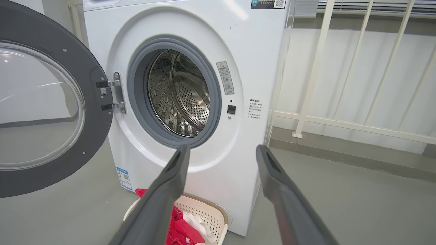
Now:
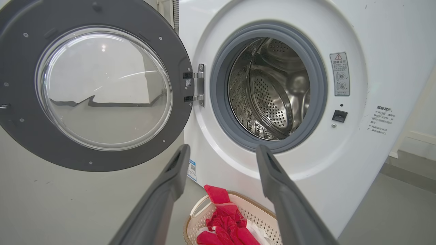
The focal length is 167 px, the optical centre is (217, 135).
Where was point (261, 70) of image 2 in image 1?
[183, 76]
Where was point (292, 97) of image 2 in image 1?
[210, 98]
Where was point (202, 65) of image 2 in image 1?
[117, 73]
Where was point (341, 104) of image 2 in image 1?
[230, 101]
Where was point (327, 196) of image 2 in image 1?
[236, 173]
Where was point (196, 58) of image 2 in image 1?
[109, 66]
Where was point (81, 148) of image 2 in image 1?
out of view
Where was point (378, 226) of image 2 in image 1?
hidden
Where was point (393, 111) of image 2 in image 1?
[260, 102]
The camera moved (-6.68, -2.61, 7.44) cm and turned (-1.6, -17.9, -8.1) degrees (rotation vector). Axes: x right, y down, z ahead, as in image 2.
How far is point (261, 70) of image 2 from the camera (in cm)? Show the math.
Match in image 1: (183, 76)
Lens distortion: small
Without the rotation = (183, 76) rotated by (1.6, 17.9, 8.1) degrees = (244, 71)
Parallax in x = 244 - 261 = -17 px
Pixels from centre = 244 - 217 = 27 px
Depth = (focal length * move right - pixels from centre * move ahead) / parallax = (167 * (-6.68) - 27 * 7.44) / (-17) = (-1115.56 - 200.88) / (-17) = -1316.44 / (-17) = 77.4 cm
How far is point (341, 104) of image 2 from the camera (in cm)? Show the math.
Match in image 1: (230, 101)
Lens distortion: small
Without the rotation = (230, 101) rotated by (1.6, 17.9, 8.1) degrees = (291, 99)
Parallax in x = 291 - 341 = -50 px
Pixels from centre = 291 - 217 = 74 px
Depth = (focal length * move right - pixels from centre * move ahead) / parallax = (167 * (-6.68) - 74 * 7.44) / (-50) = (-1115.56 - 550.56) / (-50) = -1666.12 / (-50) = 33.3 cm
